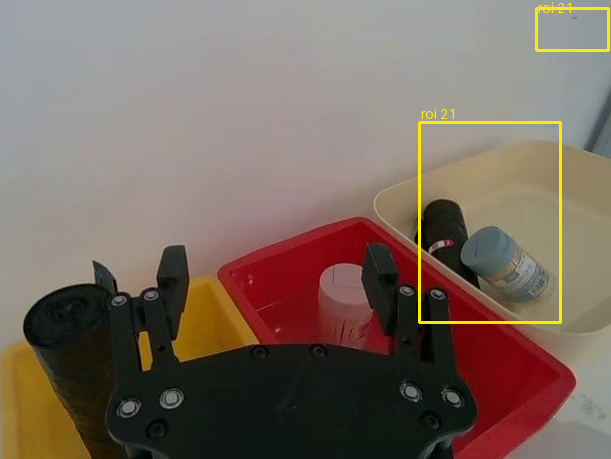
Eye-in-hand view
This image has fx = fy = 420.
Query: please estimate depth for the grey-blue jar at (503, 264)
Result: approximately 43.6 centimeters
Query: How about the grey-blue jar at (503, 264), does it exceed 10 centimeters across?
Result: no
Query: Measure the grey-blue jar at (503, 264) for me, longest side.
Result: approximately 10.4 centimeters
